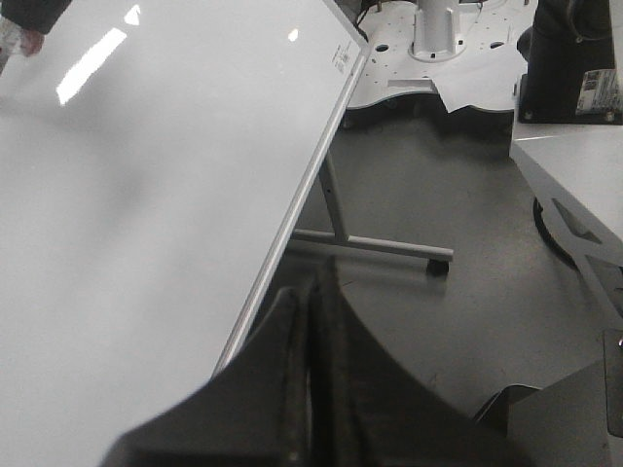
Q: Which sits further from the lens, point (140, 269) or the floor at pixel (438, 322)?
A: Of the two, the floor at pixel (438, 322) and point (140, 269), the farther is the floor at pixel (438, 322).
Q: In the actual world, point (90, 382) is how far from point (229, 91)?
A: Measured point to point, point (90, 382) and point (229, 91) are 31.0 centimetres apart.
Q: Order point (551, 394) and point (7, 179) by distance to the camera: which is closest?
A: Depth-wise, of point (551, 394) and point (7, 179), the nearer is point (7, 179).
